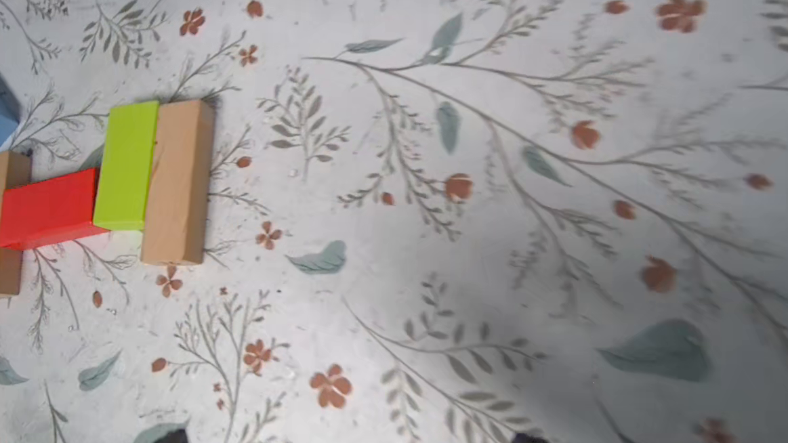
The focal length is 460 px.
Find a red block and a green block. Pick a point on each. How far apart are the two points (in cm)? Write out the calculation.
Red block: pixel (46, 215), depth ≈ 23.2 cm
Green block: pixel (132, 121), depth ≈ 23.2 cm
Offset across the image ≈ 6.2 cm
Depth offset = 23.2 − 23.2 = 0.0 cm
Total distance = √(offset across the image² + depth offset²) = √(6.2² + 0.0²) = 6.2 cm
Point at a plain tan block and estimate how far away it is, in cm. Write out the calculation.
Pixel: (181, 150)
Edges: (170, 264), (185, 102)
Apparent span = √((185 − 170)² + (264 − 102)²) = 163 px
True span ≈ 7.4 cm
Depth = focal length × true span ÷ apparent span = 460 × 7.4 ÷ 163 = 20.9 cm
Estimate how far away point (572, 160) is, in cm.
18.2
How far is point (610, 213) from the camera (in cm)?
17.3
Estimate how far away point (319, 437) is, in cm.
18.2
